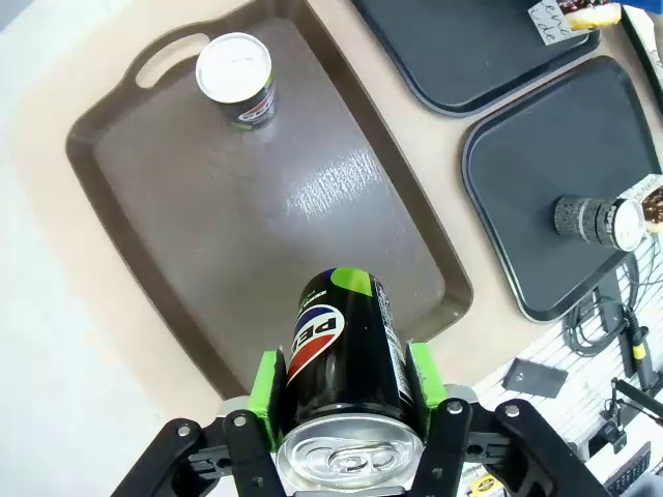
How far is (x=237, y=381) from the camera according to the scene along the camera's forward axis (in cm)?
39.3

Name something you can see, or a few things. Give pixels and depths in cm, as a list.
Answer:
- brown tray (208,229): 36.1 cm

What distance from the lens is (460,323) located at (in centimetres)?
41.6

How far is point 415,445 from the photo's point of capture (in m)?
0.105

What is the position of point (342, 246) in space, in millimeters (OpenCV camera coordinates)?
(11, -7, 378)

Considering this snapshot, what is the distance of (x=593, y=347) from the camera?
0.626 metres

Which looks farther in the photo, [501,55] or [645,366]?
[645,366]

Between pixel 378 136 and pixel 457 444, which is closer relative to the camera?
pixel 457 444

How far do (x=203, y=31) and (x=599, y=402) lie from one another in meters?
1.019

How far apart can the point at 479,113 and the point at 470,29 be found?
101 millimetres

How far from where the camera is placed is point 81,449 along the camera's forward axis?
40.3 centimetres

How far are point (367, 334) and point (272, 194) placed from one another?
249mm

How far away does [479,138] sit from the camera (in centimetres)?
37.6

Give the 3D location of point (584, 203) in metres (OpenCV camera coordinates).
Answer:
(0.277, -0.055, 0.344)

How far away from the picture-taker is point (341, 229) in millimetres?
375

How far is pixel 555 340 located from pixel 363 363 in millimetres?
656

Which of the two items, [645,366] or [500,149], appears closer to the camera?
[500,149]

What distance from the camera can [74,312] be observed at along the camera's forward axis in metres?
0.365
